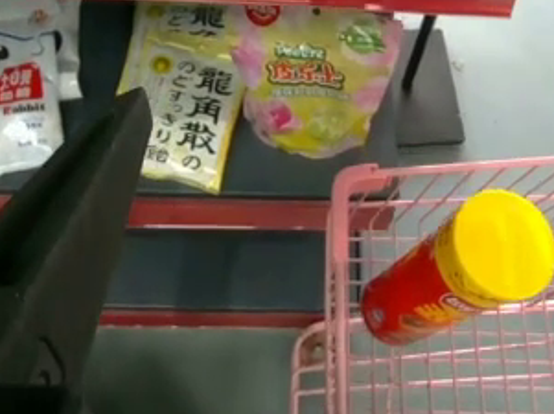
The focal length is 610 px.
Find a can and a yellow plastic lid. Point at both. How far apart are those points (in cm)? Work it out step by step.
Can: at (479, 265), depth ≈ 36.1 cm
Yellow plastic lid: at (505, 238), depth ≈ 37.1 cm
Difference across the image ≈ 2.3 cm
Depth difference = 37.1 - 36.1 = 1.0 cm
Distance = sqrt(difference across the image^2 + depth difference^2) = sqrt(2.3^2 + 1.0^2) = 2.5 cm
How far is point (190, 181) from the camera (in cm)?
66.9
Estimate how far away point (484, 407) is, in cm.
105.2
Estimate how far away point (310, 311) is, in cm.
100.3
